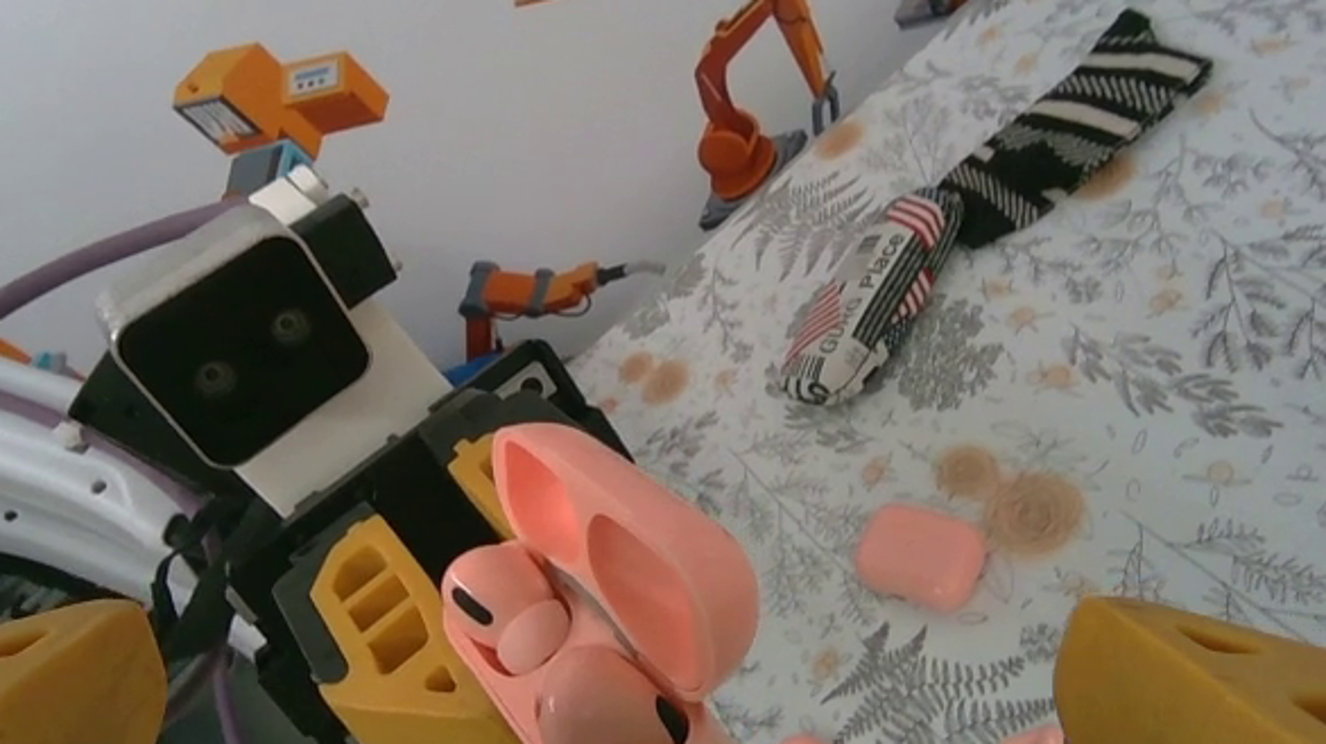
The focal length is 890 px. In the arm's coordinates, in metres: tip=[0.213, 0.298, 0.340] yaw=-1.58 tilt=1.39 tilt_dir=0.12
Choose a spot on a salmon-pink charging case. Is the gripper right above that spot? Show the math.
Salmon-pink charging case: pixel (675, 582)
Spot straight below the gripper: (708, 716)
Offset right in the image ≈ 0.002 m
Offset up in the image ≈ 0.013 m
Image right, in the arm's axes = (cos(yaw), sin(yaw)) = (cos(-1.58), sin(-1.58)) = (-0.009, -1.000)
Image up, in the arm's axes = (-sin(yaw), cos(yaw)) = (1.000, -0.009)
Move = offset right * image right + offset up * image up = 0.002 * (-0.009, -1.000) + 0.013 * (1.000, -0.009) = (0.013, -0.002) m
New position = tip + move = (0.213, 0.298) + (0.013, -0.002) = (0.226, 0.296) m
Distance to move = sqrt(0.013^2 + (-0.002)^2) = 0.013 m
Lined up (within 0.02 m)? 0.013 < 0.02, so yes
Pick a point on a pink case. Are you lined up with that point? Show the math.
Pink case: pixel (922, 557)
Spot straight below the gripper: (708, 716)
Offset right in the image ≈ -0.036 m (measured in the arm's xy plane; from this camera angle, the point appears right of the landing spot)
Offset up in the image ≈ 0.202 m
Image right, in the arm's axes = (cos(yaw), sin(yaw)) = (cos(-1.58), sin(-1.58)) = (-0.009, -1.000)
Image up, in the arm's axes = (-sin(yaw), cos(yaw)) = (1.000, -0.009)
Move = offset right * image right + offset up * image up = -0.036 * (-0.009, -1.000) + 0.202 * (1.000, -0.009) = (0.202, 0.034) m
New position = tip + move = (0.213, 0.298) + (0.202, 0.034) = (0.415, 0.332) m
Distance to move = sqrt(0.202^2 + 0.034^2) = 0.205 m
Lined up (within 0.02 m)? 0.205 >= 0.02, so no
